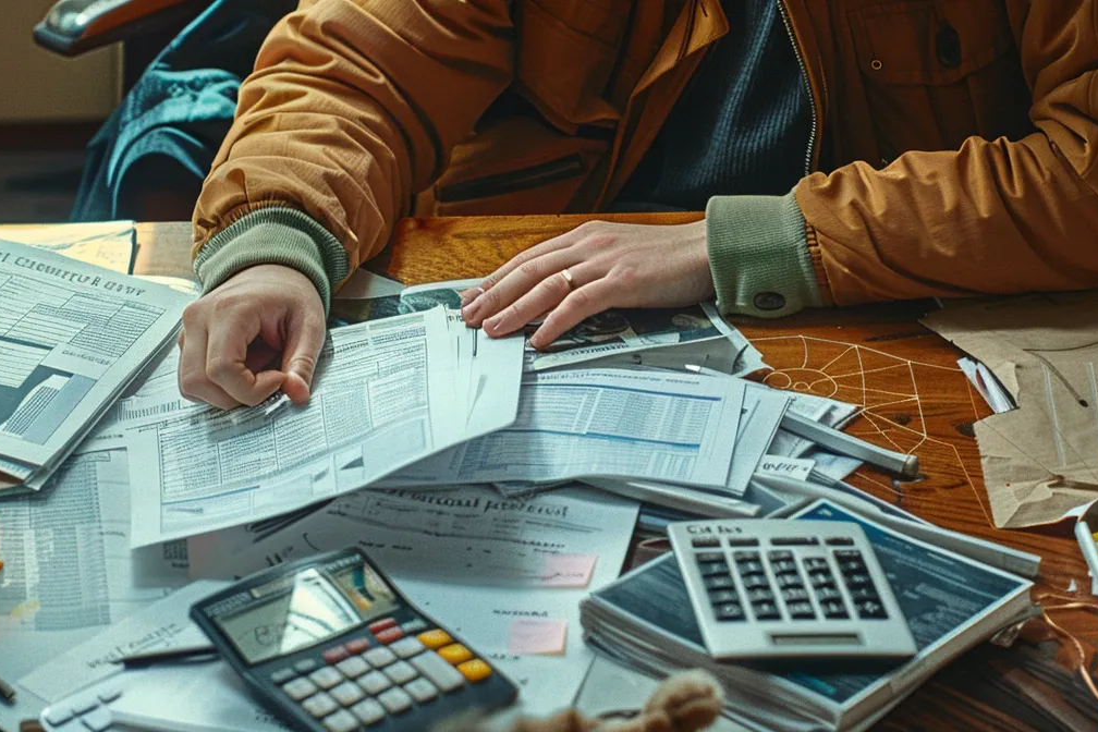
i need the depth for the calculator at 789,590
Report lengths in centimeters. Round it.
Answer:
104
